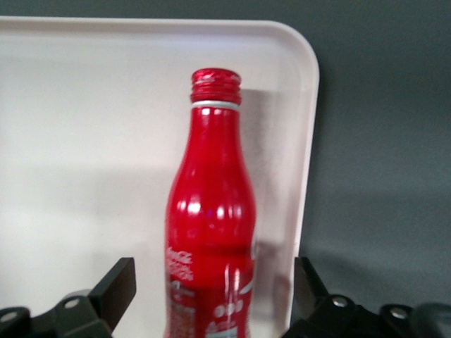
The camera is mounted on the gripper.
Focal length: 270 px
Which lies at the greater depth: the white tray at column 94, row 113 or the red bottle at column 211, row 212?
the white tray
